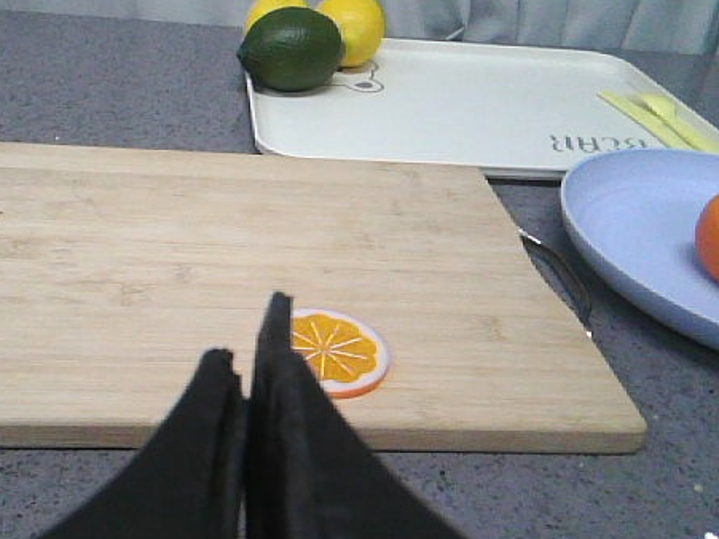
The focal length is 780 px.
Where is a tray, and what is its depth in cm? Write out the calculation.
Position in the image: (466, 104)
Endpoints: (248, 95), (711, 125)
Size in pixels = sqrt((711 - 248)^2 + (125 - 95)^2) = 464 px
Real size: about 37.8 cm
Depth = focal length * real size / size in pixels = 780 * 37.8 / 464 = 63.5 cm
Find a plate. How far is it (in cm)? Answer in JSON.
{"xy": [644, 243], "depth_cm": 49.6}
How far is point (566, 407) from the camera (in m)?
0.342
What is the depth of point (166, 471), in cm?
8.3
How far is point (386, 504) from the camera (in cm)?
7.8
